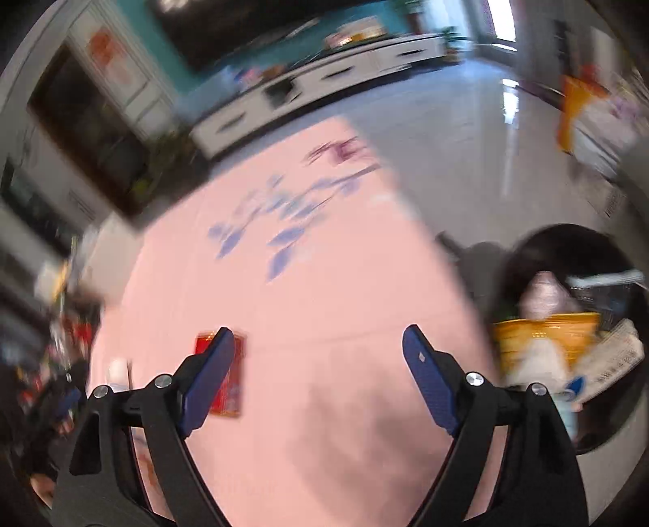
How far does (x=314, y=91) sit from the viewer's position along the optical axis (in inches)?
58.41

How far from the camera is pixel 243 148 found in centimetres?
172.4

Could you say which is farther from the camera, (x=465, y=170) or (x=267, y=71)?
(x=267, y=71)

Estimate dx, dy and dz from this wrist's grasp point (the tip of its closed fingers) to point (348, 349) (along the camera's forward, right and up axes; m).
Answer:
(0.078, 0.022, -0.039)

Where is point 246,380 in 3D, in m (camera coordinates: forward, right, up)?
(0.226, -0.076, -0.119)

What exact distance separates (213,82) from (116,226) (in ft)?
4.89

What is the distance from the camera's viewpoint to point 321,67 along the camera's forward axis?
4.421 feet

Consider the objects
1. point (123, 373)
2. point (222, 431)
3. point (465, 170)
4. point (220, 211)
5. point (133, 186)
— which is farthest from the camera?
point (133, 186)

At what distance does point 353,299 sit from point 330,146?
0.29 metres

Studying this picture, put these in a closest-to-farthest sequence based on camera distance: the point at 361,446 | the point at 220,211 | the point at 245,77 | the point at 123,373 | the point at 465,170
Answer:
the point at 361,446, the point at 123,373, the point at 220,211, the point at 465,170, the point at 245,77

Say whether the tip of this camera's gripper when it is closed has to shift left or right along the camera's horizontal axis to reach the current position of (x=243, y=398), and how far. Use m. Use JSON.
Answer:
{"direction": "left", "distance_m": 0.080}

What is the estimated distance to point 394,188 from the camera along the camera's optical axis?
290mm

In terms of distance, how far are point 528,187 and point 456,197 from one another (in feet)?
1.01

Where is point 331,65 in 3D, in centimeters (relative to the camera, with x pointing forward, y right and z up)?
(134.1, 7.0, 137.9)

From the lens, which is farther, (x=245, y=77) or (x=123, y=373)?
(x=245, y=77)

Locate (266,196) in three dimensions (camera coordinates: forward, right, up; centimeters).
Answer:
(38.6, -8.9, 10.7)

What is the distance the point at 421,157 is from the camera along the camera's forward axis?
2.990 feet

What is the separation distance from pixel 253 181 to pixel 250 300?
0.26m

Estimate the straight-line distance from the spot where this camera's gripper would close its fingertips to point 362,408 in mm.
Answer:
97

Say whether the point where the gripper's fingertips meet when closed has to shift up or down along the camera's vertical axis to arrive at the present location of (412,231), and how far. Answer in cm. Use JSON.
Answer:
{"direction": "up", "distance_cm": 7.0}

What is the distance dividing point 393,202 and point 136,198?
3373 mm

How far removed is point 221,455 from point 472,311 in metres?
0.28

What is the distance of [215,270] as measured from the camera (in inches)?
13.33

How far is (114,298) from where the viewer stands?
42.9 centimetres

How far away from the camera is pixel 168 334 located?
309 millimetres

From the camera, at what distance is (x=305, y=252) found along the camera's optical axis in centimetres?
28.7

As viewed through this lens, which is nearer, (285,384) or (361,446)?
(361,446)
